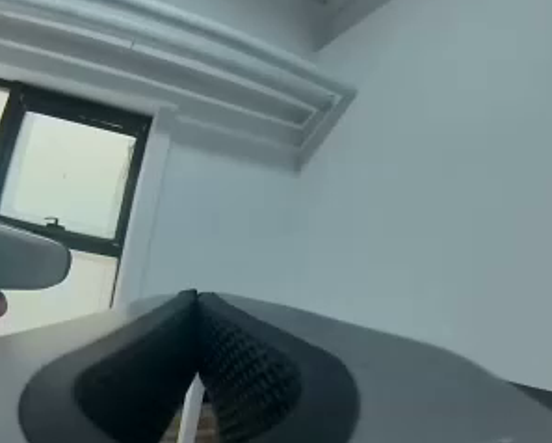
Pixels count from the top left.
the surface at (329, 211) depth estimate ... 1.86 m
which nearer the surface at (398, 179) vs the surface at (348, 147) ... the surface at (398, 179)
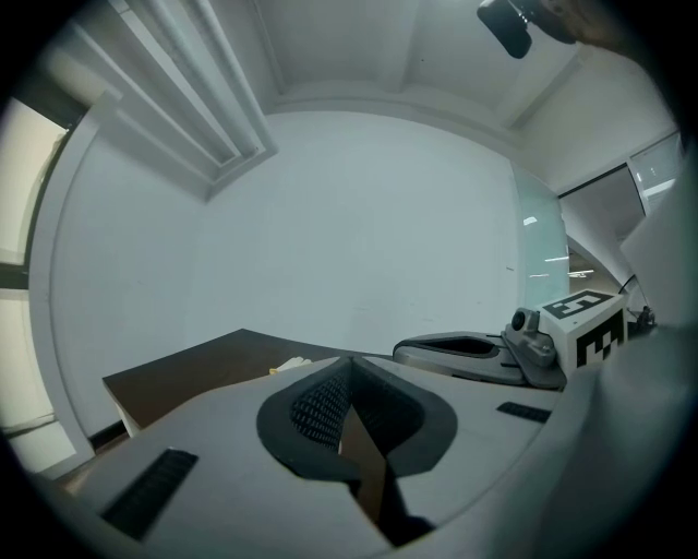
the surface at (339, 299) depth estimate ... 1.00 m
